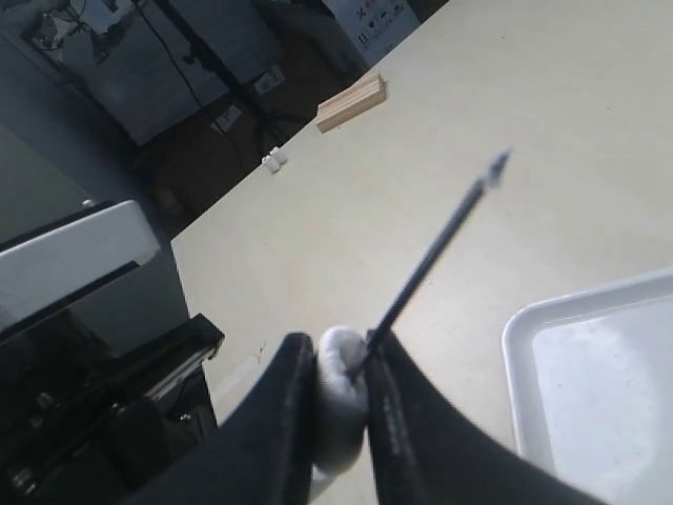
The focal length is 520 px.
whether point (89,161) is farther from the viewer than the small wooden block at pixel (351,102)
(Y/N) Answer: Y.
Estimate the distance between the camera and point (431,453). Answer: 70 mm.
What's the range from the camera to point (575,120)? Answer: 498 mm.
Need depth of point (617,248) from the camera. Answer: 385 mm.
hey which is further back, point (221,188) or point (518,336) Answer: Point (221,188).
Work out how far point (569,258) is from the camera's viewpoint. Answer: 403 mm.
In the actual world, point (221,188) is how far from the small wooden block at pixel (351,102)? Answer: 1012 mm.
Give me the direct distance from point (617,248) to point (518,336). Answer: 98 mm.
